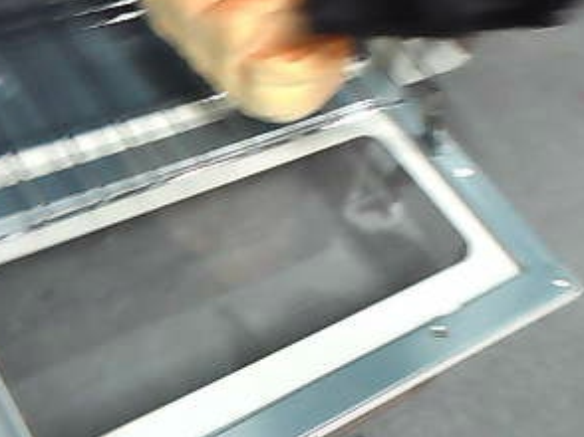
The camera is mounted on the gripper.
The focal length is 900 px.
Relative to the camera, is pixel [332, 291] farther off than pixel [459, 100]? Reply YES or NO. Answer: NO
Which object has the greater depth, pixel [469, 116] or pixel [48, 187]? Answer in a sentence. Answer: For pixel [469, 116] versus pixel [48, 187], the deeper object is pixel [469, 116].
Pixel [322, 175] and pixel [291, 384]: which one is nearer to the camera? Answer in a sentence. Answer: Measured from the camera, the closer of pixel [322, 175] and pixel [291, 384] is pixel [291, 384].
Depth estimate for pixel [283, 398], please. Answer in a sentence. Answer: Measured from the camera, pixel [283, 398] is 0.363 metres away.
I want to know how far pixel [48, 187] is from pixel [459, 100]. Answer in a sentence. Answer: Taking depth into account, pixel [48, 187] and pixel [459, 100] are 0.274 metres apart.
